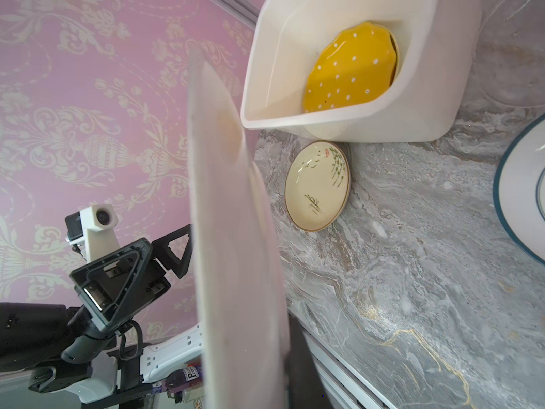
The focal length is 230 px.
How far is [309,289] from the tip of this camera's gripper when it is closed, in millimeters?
428

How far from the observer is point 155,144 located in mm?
646

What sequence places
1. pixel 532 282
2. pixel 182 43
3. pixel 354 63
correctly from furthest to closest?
pixel 182 43 > pixel 354 63 > pixel 532 282

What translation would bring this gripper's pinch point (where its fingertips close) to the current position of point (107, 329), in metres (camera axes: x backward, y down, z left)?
(-0.135, 0.068, 0.163)

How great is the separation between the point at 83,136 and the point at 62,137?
3.8 centimetres

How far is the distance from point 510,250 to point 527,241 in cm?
2.4

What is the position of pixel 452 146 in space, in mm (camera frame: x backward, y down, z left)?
(-317, -75, -250)

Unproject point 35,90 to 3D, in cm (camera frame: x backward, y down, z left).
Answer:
(-49.6, -23.2, 51.5)

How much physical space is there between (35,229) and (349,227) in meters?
0.710

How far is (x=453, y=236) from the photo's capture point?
1.004ft

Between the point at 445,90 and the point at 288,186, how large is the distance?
334 mm

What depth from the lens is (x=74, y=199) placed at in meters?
0.571

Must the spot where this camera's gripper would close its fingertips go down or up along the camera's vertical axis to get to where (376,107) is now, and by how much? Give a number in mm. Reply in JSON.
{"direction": "up", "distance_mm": 135}

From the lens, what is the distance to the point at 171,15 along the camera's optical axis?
0.608 meters

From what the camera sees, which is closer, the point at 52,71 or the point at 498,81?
the point at 498,81

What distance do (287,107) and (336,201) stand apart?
21.8 centimetres

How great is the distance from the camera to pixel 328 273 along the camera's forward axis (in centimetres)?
46.1

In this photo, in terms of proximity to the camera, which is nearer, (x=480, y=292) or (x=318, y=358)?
(x=480, y=292)

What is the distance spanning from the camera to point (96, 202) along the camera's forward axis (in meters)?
0.596

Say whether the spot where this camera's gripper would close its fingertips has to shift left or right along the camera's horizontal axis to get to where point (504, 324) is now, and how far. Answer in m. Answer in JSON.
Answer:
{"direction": "right", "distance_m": 0.263}

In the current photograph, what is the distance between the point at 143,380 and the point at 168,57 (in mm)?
739

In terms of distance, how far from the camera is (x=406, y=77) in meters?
0.197

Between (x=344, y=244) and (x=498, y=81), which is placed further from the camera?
(x=344, y=244)

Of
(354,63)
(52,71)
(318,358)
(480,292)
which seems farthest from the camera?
(52,71)

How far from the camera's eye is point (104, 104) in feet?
1.855

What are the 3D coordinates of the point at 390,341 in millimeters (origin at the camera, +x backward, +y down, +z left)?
(-357, 197, -181)

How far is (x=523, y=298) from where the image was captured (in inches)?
9.91
